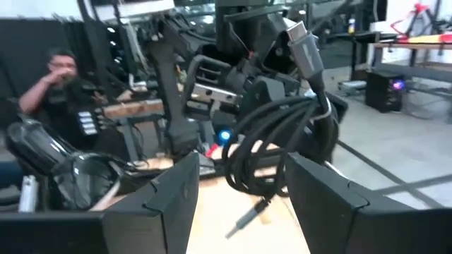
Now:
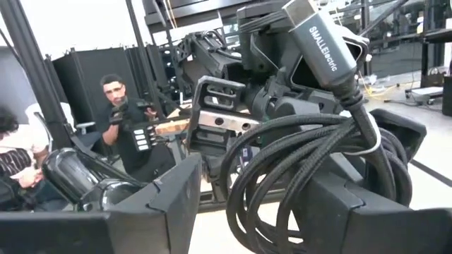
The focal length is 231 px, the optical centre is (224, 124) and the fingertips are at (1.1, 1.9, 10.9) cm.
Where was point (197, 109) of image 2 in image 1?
[192, 82]
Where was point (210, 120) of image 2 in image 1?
[202, 91]
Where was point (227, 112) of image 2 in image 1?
[214, 86]
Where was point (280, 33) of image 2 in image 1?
[250, 21]
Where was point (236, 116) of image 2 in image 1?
[221, 89]
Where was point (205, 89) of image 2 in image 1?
[199, 66]
